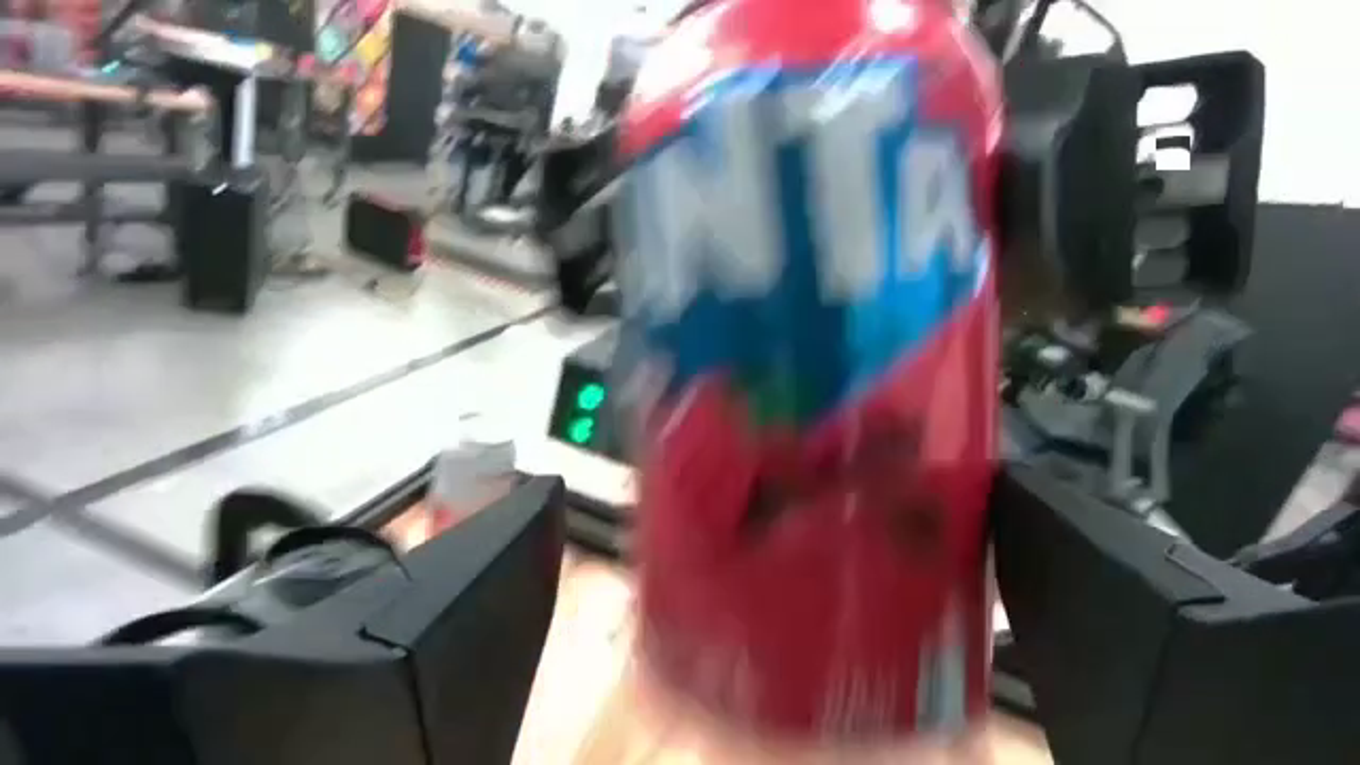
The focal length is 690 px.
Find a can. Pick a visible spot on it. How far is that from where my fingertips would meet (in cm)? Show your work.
Where the fingertips would meet: pixel (748, 508), depth ~ 11.0 cm
Can: pixel (810, 134), depth ~ 8.2 cm
Ahead = object depth - fingertip depth = 8.2 - 11.0 = -2.8 cm
Right of the fingertips ~ 0.5 cm
Down from the fingertips ~ -4.9 cm
Distance = sqrt(ahead**2 + right**2 + down**2) = sqrt((-2.8)**2 + 0.5**2 + (-4.9)**2) = 5.7 cm
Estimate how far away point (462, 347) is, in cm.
358.7
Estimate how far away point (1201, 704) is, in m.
0.061
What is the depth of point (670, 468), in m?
0.093
